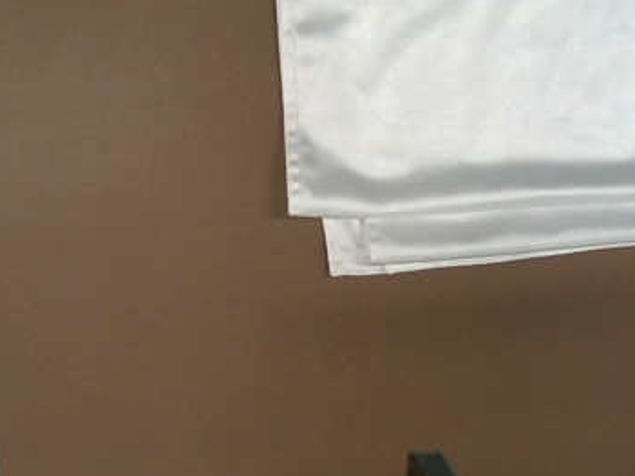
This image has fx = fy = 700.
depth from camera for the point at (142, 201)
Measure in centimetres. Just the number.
56.6
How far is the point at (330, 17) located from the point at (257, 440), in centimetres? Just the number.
35.5
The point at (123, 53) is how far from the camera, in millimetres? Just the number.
552
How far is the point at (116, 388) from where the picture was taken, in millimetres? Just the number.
581
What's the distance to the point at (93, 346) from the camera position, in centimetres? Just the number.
57.5
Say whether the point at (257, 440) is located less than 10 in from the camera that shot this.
no
